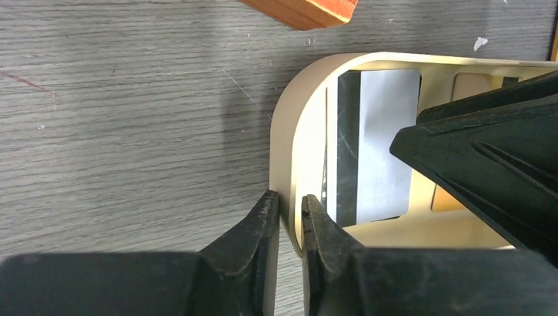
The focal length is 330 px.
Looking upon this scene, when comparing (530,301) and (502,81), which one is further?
(502,81)

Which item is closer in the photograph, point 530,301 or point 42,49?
point 530,301

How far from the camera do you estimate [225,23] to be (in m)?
0.145

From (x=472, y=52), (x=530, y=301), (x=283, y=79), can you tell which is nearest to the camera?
(x=530, y=301)

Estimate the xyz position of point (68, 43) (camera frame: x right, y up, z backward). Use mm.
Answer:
(-81, 44, -131)

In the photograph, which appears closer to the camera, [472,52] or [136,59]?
[136,59]

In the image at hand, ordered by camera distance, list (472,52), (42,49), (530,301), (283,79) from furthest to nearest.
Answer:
(472,52) → (283,79) → (42,49) → (530,301)

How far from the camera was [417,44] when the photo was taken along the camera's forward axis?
17.5 cm

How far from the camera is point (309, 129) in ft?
0.547

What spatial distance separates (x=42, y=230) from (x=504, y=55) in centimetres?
26.2

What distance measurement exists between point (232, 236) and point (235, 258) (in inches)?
0.72

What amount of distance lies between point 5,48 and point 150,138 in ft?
0.194

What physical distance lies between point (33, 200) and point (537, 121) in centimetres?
19.9

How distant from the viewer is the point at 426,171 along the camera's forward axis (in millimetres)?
144

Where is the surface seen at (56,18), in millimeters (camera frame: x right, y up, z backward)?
(-83, 52, -128)

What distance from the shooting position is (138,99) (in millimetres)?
144

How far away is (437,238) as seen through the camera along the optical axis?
0.201 metres

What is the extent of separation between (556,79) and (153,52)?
172mm

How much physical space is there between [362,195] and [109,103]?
13.4cm

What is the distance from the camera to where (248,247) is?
0.279 feet

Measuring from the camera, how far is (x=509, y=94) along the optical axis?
148mm

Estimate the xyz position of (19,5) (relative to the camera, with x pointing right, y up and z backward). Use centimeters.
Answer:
(-9.4, 5.5, -12.4)

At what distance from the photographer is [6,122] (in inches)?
5.22
